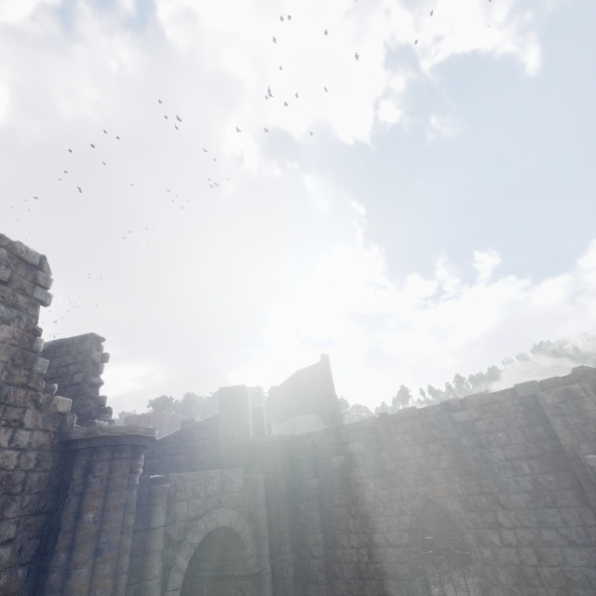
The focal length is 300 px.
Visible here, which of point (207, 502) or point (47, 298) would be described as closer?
point (47, 298)

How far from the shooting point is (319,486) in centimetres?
1220

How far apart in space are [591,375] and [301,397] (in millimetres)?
40760

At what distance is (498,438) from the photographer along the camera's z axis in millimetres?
9531

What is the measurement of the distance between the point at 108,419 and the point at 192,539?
4.51 m

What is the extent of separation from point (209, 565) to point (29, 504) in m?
7.05

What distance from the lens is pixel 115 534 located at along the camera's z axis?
6762 millimetres

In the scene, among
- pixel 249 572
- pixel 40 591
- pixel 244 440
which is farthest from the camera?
pixel 244 440

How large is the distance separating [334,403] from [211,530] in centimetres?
3768

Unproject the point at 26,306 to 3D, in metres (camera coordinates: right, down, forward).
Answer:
(-6.60, 0.22, 7.24)

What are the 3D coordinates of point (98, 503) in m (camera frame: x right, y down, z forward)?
(-4.57, 4.69, 6.81)

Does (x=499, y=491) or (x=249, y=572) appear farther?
(x=249, y=572)

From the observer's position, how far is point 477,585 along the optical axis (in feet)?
42.2

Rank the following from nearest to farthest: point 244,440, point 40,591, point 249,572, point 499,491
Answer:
point 40,591 → point 499,491 → point 249,572 → point 244,440

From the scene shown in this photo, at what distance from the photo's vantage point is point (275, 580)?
34.4 ft

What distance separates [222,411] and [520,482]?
1142 cm

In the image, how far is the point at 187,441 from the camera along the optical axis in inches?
540

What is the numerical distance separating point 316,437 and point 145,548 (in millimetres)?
7248

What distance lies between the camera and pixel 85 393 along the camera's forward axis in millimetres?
10219

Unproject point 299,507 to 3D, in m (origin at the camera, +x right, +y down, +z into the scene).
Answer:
(0.06, 8.46, 12.05)

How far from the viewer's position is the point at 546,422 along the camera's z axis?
29.6 feet

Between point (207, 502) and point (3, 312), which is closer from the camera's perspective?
point (3, 312)

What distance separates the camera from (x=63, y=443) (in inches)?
290
